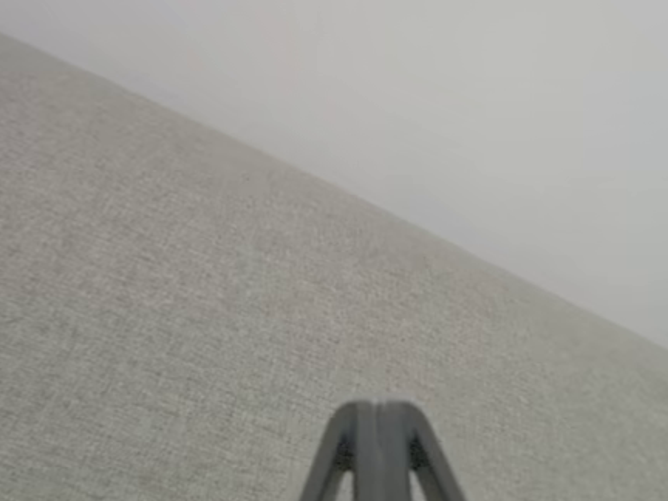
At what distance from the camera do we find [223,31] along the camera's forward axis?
61.3cm

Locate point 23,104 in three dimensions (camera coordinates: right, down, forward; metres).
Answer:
(-0.152, -0.072, 0.394)

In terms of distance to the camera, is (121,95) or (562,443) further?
(121,95)

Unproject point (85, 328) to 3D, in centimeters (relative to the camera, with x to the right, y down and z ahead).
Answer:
(-8.5, 2.7, 26.9)

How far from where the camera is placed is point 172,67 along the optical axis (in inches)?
24.76

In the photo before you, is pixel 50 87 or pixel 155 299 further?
pixel 50 87

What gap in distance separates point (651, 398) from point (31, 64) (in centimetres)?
39.0

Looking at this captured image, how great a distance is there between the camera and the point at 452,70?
0.614 metres

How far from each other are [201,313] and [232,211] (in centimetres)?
9.2

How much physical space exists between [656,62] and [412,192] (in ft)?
0.722

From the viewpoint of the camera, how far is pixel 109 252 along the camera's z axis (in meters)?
0.309

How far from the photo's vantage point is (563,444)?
32.7 centimetres

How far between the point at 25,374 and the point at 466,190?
480mm

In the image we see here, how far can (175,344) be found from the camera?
279mm

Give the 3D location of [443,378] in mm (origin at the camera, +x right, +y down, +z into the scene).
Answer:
(48, 55, 329)

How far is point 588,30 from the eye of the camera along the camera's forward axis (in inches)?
23.16

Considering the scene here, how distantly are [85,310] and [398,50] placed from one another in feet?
1.320

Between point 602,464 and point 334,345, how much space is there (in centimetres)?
13.0

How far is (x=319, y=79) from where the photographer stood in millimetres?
626

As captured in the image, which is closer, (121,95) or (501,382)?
(501,382)

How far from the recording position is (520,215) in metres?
0.671
